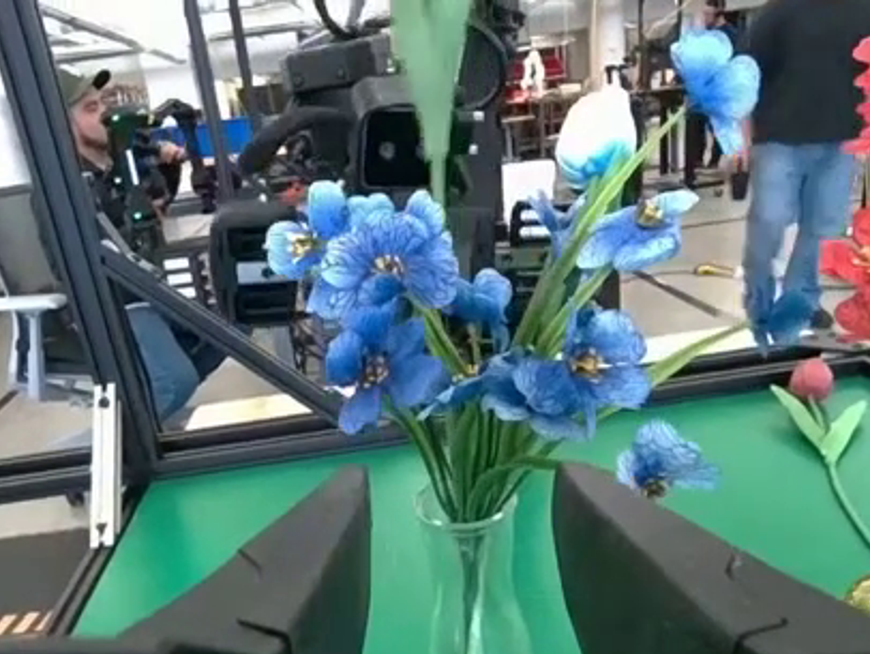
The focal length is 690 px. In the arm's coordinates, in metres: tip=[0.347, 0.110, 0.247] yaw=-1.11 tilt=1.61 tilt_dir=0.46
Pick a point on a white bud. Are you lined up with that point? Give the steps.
White bud: pixel (594, 129)
Where the gripper would land, going straight down: below the image
Gap right in the image ≈ 0.087 m
Gap up in the image ≈ 0.220 m
Image right, in the arm's axes = (cos(yaw), sin(yaw)) = (cos(-1.11), sin(-1.11)) = (0.445, -0.896)
Image up, in the arm's axes = (-sin(yaw), cos(yaw)) = (0.896, 0.445)
Move = gap right · image right + gap up · image up = 0.087 · (0.445, -0.896) + 0.220 · (0.896, 0.445) = (0.236, 0.020) m
New position = tip + move = (0.347, 0.110) + (0.236, 0.020) = (0.583, 0.130) m
Length of the move = √(0.236² + 0.020²) = 0.237 m
Lined up (within 0.02 m)? 0.237 ≥ 0.02, so no
